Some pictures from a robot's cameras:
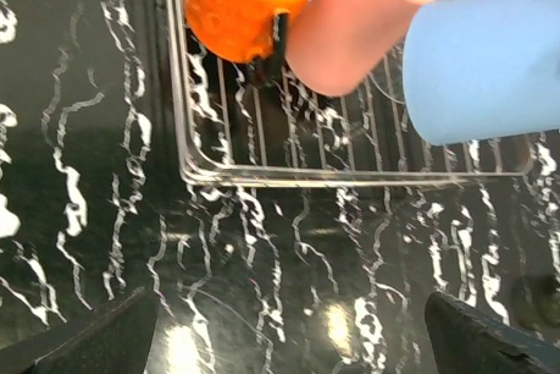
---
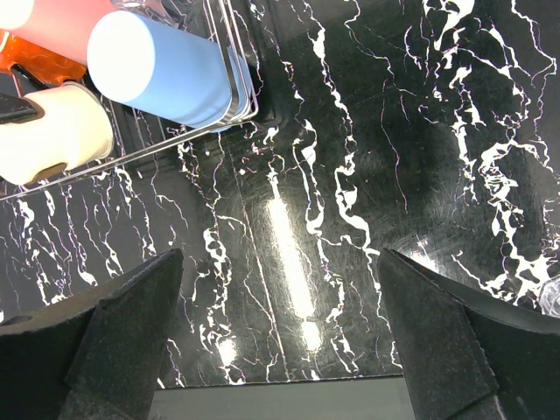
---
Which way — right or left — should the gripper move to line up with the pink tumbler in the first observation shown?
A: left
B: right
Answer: B
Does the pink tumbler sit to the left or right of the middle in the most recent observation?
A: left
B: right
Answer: A
